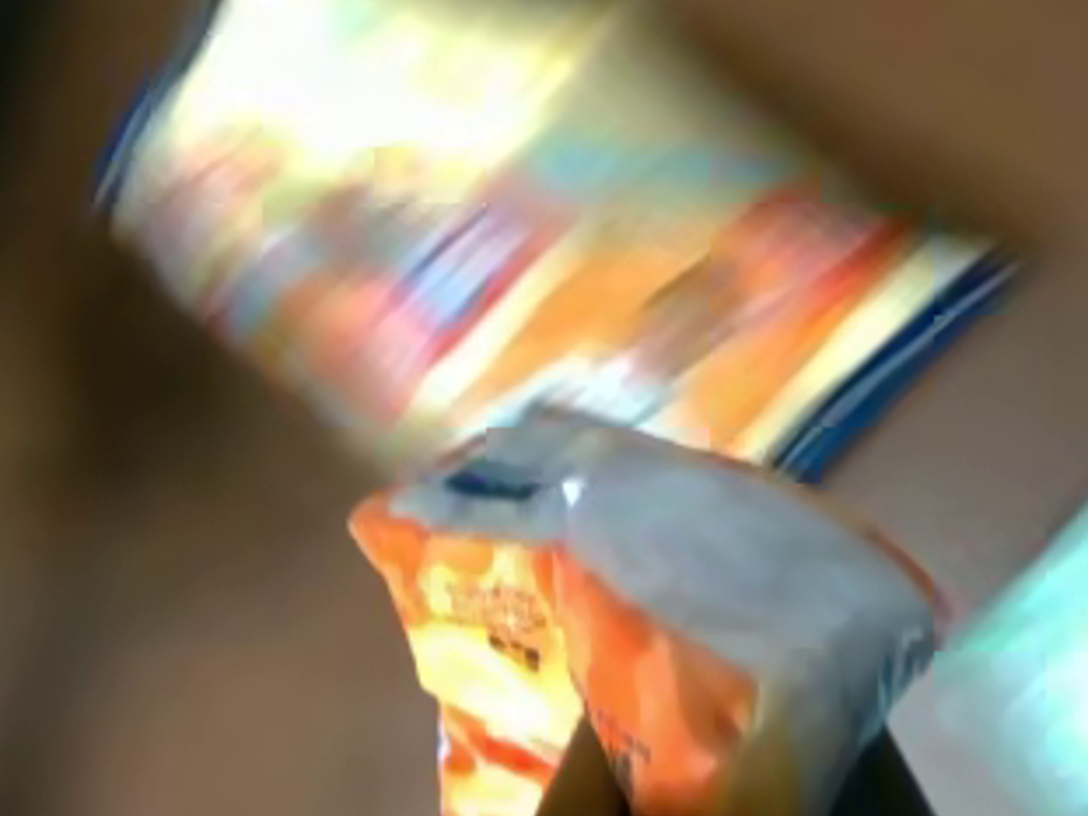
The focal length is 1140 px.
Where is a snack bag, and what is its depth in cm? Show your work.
Location: (449, 190)
Edges: (214, 8), (828, 460)
Apparent size = √((828 − 214)² + (460 − 8)²) = 762 px
Actual size ≈ 18.0 cm
Depth = focal length × actual size ÷ apparent size = 1140 × 18.0 ÷ 762 = 26.9 cm
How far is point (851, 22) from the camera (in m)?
0.262
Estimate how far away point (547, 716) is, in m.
0.110
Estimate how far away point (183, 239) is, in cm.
30.1
